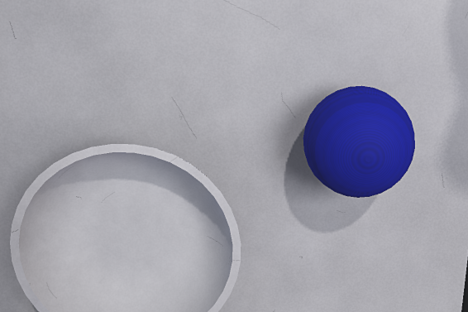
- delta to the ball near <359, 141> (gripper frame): right: 0.03 m / up: 0.00 m / forward: 0.09 m
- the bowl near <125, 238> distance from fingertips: 0.14 m
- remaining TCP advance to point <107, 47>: 0.12 m
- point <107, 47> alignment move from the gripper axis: left: 0.06 m / up: 0.03 m
